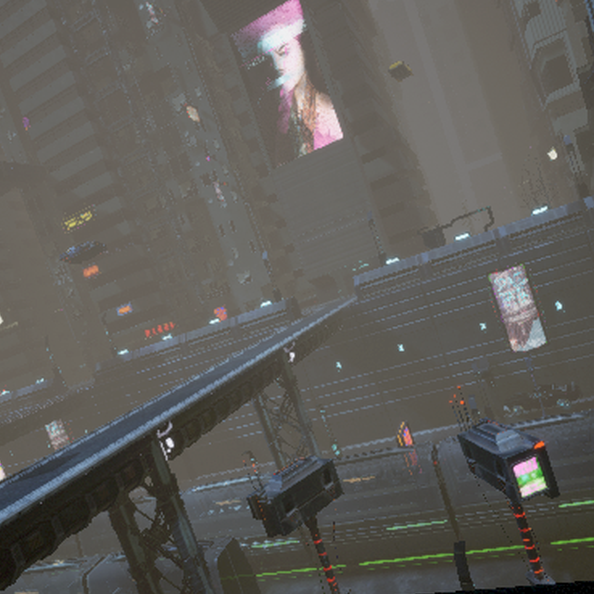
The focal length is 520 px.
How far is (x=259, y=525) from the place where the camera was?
31.0 m

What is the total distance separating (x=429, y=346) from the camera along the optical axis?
1644 inches

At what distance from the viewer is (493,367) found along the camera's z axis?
131 ft

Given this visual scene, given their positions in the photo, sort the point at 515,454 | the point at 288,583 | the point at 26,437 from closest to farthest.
the point at 515,454, the point at 288,583, the point at 26,437

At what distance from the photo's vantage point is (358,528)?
1053 inches

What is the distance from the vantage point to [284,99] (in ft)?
243

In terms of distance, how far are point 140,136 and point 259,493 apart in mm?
55539

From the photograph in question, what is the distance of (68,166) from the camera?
62.7 metres

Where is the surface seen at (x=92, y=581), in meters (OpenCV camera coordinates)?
(-10.37, 14.49, 25.35)

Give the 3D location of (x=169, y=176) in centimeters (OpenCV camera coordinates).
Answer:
(-1499, -1409, 6166)

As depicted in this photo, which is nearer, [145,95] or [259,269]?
[259,269]

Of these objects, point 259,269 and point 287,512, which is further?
point 259,269

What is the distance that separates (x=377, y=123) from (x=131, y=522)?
1823 inches

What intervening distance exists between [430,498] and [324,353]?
18995 mm

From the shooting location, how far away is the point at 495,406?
4015 cm

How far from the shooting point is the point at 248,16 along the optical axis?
54095mm

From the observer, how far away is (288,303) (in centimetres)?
4613

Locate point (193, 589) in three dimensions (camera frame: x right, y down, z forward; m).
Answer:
(-3.87, 11.04, 18.77)

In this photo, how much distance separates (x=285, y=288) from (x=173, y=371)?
55.1 ft

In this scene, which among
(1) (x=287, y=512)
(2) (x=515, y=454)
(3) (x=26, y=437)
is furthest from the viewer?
(3) (x=26, y=437)

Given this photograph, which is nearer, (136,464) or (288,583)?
(136,464)

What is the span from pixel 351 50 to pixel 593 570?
163 ft

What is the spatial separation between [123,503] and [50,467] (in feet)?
15.7
